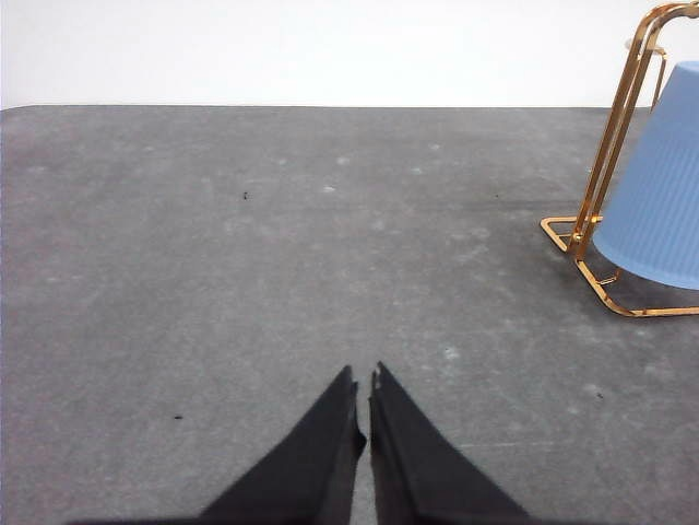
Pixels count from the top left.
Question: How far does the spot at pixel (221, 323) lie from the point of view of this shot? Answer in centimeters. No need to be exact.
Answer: 31 centimeters

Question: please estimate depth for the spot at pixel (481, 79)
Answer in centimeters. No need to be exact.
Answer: 69 centimeters

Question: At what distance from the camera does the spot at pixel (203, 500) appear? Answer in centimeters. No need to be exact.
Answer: 21 centimeters

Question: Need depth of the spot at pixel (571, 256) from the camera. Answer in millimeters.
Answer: 385 millimeters

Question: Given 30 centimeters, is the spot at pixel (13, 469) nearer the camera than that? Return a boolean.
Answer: True

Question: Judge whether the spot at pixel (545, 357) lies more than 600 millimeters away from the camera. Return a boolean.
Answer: False

